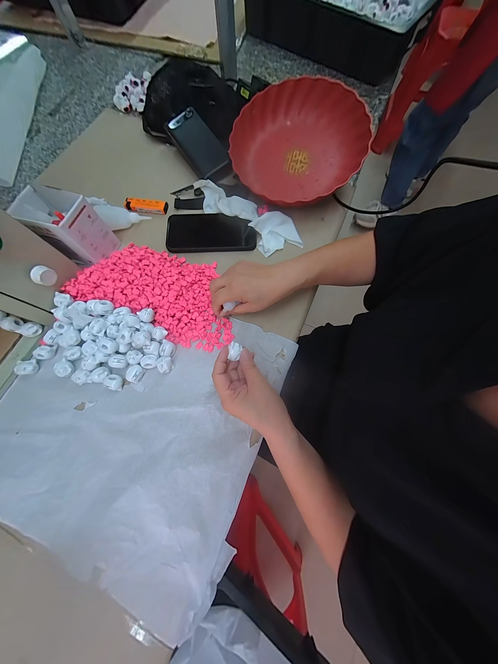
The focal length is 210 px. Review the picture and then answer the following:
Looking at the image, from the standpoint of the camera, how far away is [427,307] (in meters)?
0.38

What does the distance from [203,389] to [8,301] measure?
28.5 centimetres

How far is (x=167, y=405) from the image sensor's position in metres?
0.31

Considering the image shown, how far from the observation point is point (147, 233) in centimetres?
39.9

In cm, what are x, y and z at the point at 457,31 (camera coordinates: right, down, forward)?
(100.5, -144.9, 101.9)

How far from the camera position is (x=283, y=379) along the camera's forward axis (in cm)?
32.3

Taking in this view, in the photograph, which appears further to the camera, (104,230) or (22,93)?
(22,93)

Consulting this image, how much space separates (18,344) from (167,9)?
1120 mm

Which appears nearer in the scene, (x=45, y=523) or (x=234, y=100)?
(x=45, y=523)

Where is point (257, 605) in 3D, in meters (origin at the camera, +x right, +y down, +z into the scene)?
(0.017, 0.513, 0.397)

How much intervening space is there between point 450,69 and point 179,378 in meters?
1.38

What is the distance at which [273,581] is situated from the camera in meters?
0.82

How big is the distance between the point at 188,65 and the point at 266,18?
0.36 meters

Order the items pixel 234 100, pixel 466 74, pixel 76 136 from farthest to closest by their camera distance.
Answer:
pixel 466 74
pixel 76 136
pixel 234 100

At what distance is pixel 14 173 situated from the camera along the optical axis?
44.8cm

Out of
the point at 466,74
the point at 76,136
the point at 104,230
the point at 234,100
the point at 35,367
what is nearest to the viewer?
the point at 35,367

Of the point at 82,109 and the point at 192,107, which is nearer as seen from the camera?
the point at 192,107

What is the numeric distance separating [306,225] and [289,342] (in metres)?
0.24

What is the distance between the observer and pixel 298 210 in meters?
0.40

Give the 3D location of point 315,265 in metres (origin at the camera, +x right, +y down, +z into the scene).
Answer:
(0.097, -0.098, 0.309)

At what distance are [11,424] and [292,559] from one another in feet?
3.10

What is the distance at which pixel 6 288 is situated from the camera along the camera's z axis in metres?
0.28

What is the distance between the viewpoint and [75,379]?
309 mm
